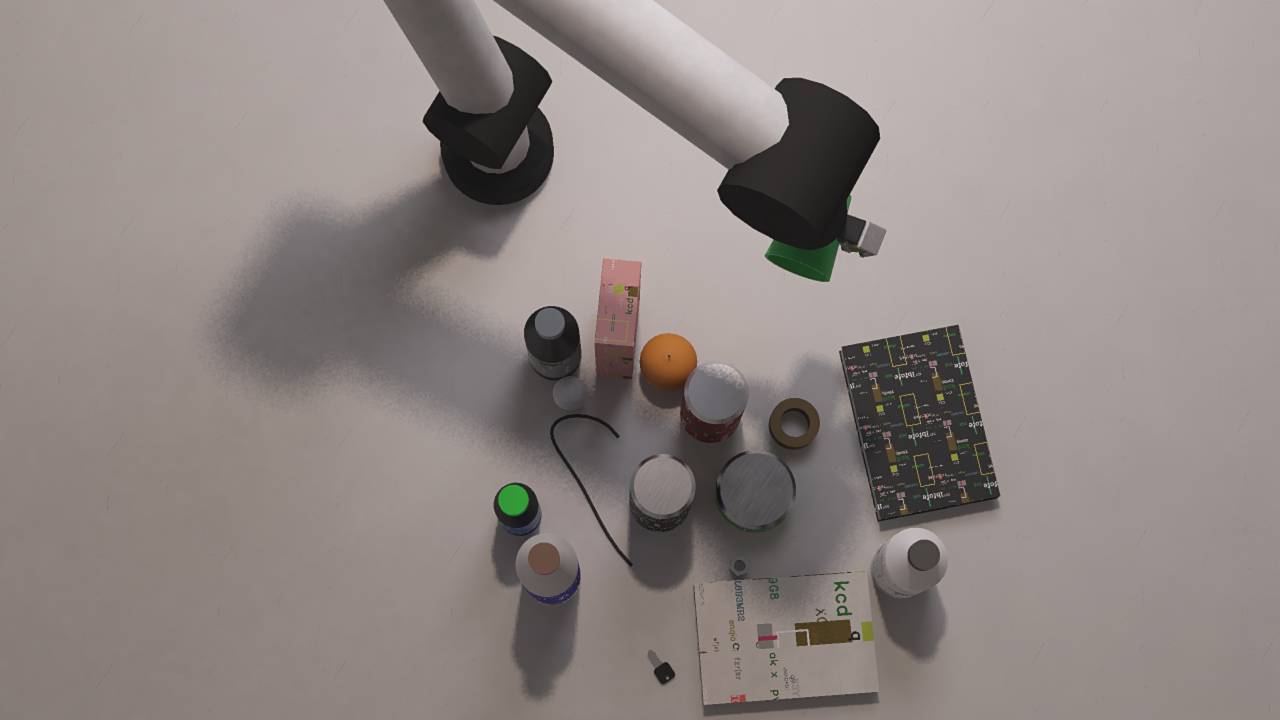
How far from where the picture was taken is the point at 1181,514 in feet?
5.71

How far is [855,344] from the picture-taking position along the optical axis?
1756mm

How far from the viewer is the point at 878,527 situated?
5.691 ft

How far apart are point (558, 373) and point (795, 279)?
11.30 inches

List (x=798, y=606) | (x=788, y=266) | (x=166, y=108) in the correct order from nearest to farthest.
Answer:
(x=788, y=266)
(x=798, y=606)
(x=166, y=108)

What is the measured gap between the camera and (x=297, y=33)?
1851 millimetres

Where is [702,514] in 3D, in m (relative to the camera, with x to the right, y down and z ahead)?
(0.067, 0.166, 1.735)

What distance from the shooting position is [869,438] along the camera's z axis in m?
1.73

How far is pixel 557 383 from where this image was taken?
5.698 feet

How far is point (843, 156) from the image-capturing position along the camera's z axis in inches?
50.20

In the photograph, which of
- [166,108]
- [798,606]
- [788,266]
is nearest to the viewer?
[788,266]

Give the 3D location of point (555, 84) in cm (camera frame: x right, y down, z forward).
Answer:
(-9.6, -31.4, 184.1)

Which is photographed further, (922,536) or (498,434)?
(498,434)

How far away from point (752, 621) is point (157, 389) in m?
0.69

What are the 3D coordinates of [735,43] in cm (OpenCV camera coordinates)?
(11.0, -36.4, 185.5)

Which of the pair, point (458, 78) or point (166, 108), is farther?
point (166, 108)

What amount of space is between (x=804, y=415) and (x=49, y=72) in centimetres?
93.8

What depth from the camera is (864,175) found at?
5.977ft

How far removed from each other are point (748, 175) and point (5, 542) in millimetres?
948

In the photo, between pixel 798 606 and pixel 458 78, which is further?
pixel 798 606

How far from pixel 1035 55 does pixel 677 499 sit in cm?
68.7

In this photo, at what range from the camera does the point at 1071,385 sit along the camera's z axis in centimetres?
177.1

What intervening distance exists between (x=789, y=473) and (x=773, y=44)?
1.653ft
